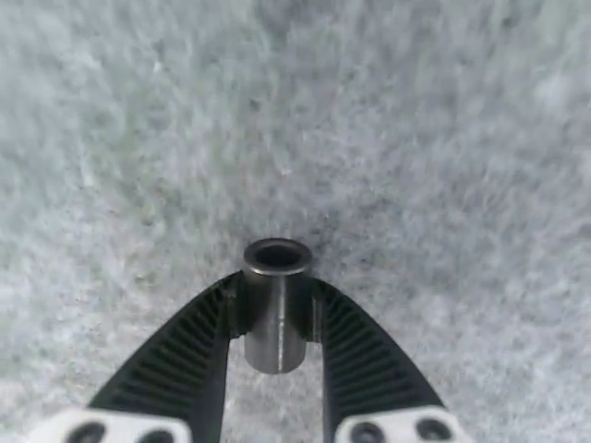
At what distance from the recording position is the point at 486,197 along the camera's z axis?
0.384 feet

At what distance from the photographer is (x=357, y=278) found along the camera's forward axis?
127 millimetres

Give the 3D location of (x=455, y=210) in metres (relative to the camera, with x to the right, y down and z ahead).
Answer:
(0.043, -0.003, 0.119)

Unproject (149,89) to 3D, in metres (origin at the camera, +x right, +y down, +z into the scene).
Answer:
(-0.041, -0.035, 0.109)

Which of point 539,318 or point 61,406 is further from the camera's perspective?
point 61,406

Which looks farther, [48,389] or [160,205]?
[48,389]

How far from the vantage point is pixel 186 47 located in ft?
0.345

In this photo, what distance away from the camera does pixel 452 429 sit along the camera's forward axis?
0.241 feet

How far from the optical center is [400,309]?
131 mm

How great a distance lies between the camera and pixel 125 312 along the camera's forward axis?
0.444 ft

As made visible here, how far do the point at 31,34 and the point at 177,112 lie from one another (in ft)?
0.134

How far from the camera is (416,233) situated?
0.398 ft

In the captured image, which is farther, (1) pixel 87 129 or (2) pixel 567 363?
(2) pixel 567 363

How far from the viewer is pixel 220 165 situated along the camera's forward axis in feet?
0.381

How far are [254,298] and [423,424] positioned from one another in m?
0.052

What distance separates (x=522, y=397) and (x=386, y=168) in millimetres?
95

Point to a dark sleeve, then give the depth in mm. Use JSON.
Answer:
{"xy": [276, 318], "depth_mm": 110}

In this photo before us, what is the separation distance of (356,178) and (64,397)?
0.130 metres
